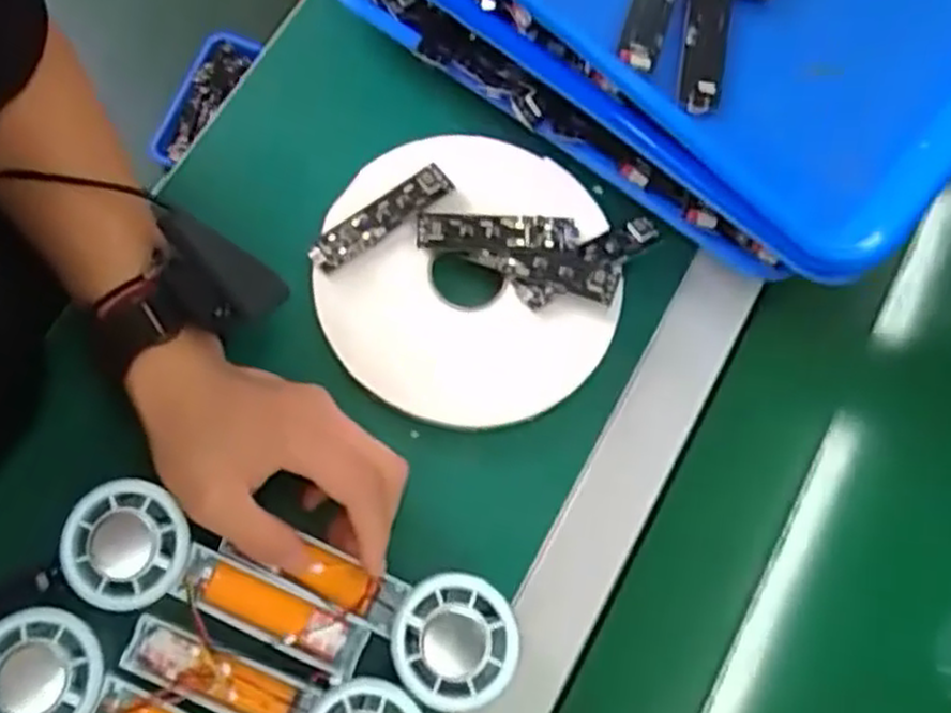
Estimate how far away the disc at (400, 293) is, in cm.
48.0
